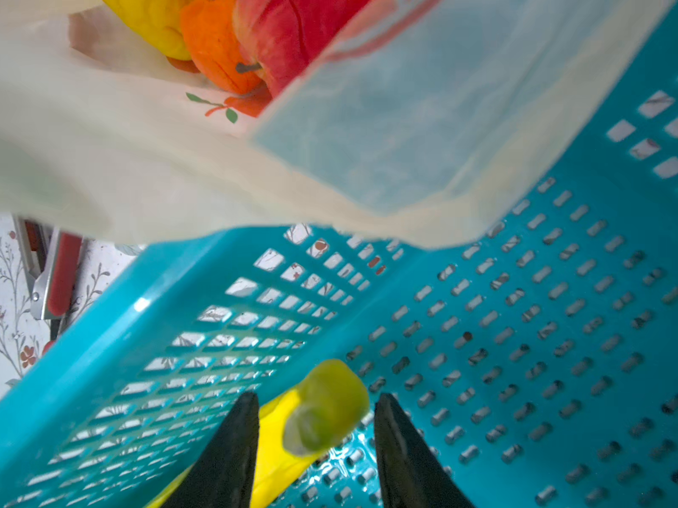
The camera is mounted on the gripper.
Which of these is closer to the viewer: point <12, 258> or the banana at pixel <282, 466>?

The banana at pixel <282, 466> is nearer the lens.

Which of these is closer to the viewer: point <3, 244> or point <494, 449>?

Point <494, 449> is nearer the lens.

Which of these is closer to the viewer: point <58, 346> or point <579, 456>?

Point <58, 346> is nearer the lens.

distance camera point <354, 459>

I'd say 5.8 inches.

